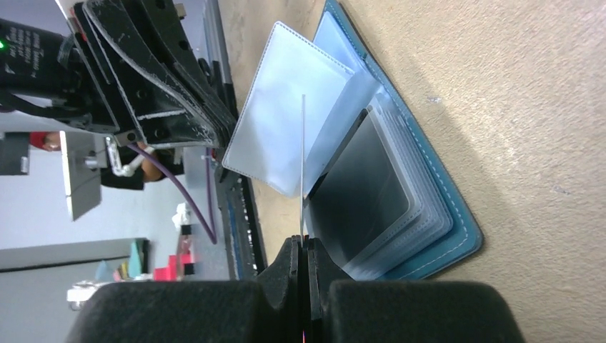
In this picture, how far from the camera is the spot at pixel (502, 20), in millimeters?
98mm, roughly.
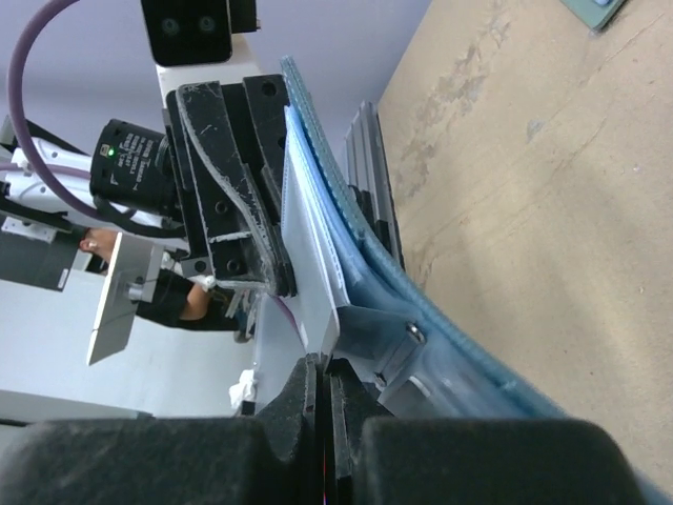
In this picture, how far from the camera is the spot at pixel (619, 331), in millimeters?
219mm, roughly.
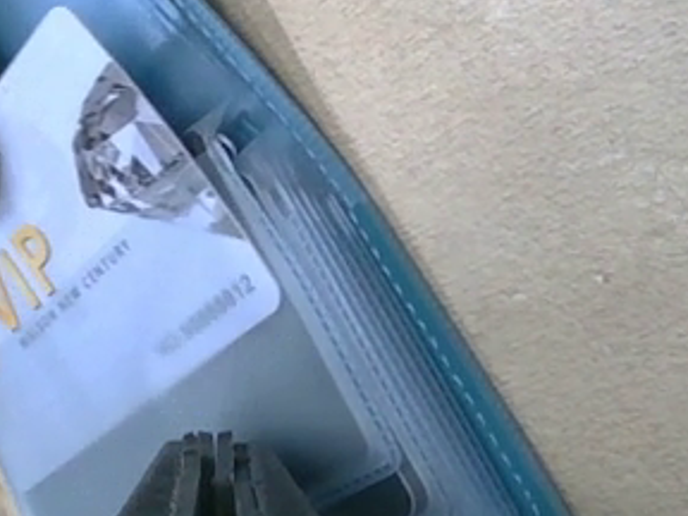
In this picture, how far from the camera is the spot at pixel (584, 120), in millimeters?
131mm, roughly.
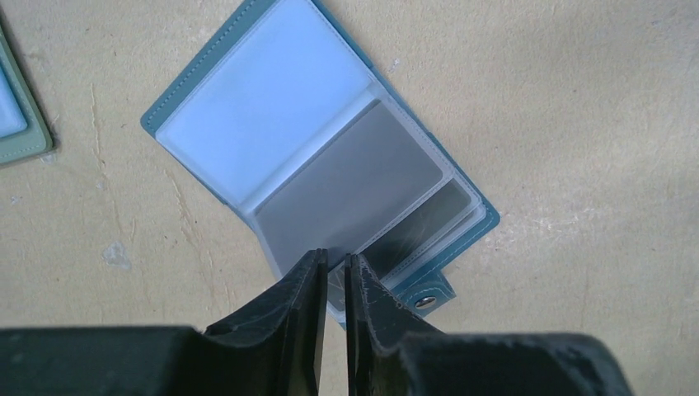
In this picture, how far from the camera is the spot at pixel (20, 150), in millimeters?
191mm, roughly.
